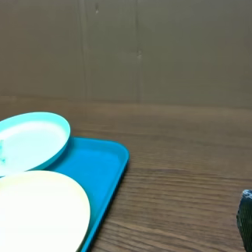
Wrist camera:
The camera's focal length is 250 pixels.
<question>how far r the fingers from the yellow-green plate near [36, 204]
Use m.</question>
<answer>0.292 meters.</answer>
